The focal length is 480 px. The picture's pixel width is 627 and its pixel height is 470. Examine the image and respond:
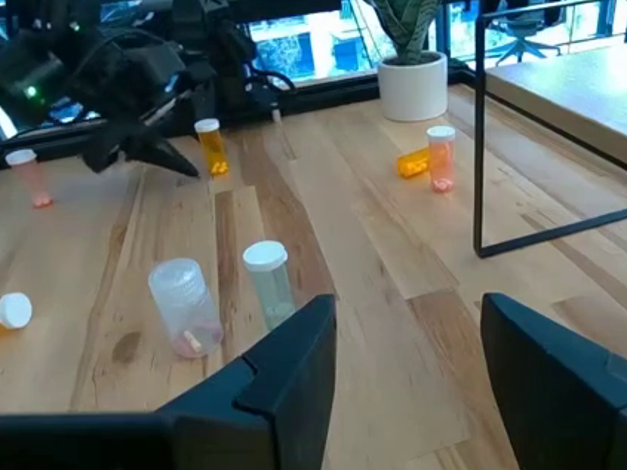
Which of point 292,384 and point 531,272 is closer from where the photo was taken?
point 292,384

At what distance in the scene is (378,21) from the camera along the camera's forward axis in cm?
62.0

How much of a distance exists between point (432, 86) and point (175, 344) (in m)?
0.475

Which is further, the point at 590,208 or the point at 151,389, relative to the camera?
the point at 590,208

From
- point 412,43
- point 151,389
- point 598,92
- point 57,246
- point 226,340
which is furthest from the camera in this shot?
point 412,43

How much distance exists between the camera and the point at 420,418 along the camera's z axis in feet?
0.867

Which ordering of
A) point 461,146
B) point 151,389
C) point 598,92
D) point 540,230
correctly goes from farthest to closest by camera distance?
point 461,146, point 540,230, point 151,389, point 598,92

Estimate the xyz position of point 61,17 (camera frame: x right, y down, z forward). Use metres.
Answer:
(-0.237, -0.207, 0.482)

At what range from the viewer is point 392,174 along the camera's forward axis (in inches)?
20.56

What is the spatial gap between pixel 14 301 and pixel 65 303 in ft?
0.116

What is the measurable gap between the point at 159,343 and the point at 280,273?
0.106 m

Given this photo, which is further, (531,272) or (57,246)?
(57,246)

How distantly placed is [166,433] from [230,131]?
2.334 feet

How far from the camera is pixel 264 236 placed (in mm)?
455

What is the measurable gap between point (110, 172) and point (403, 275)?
440 mm

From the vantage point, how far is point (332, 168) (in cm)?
56.0

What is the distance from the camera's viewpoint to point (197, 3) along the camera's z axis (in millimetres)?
638

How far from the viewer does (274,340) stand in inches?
3.23

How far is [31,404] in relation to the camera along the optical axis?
326 millimetres

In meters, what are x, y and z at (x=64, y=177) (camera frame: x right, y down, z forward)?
(-0.317, -0.075, 0.657)

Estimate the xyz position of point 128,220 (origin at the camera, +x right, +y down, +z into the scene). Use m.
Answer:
(-0.190, -0.016, 0.523)

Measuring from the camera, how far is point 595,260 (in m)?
0.349
